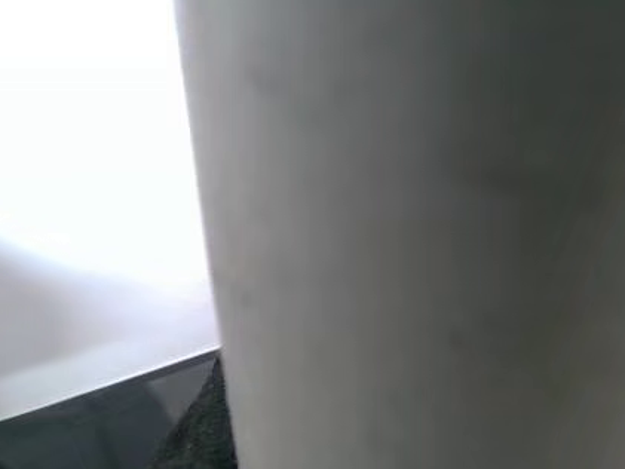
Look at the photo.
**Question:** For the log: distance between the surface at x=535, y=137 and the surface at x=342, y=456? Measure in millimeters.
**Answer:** ~33 mm

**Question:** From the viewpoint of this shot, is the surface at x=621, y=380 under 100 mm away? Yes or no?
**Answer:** Yes

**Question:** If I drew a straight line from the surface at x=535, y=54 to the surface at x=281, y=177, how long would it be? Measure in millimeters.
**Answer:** ~22 mm

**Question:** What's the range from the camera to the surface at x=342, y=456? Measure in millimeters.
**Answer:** ~55 mm

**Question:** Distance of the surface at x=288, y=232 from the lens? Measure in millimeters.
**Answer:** ~51 mm

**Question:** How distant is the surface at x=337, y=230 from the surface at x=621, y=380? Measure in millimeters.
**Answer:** ~26 mm

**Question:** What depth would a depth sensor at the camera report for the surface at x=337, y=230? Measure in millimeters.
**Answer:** ~48 mm

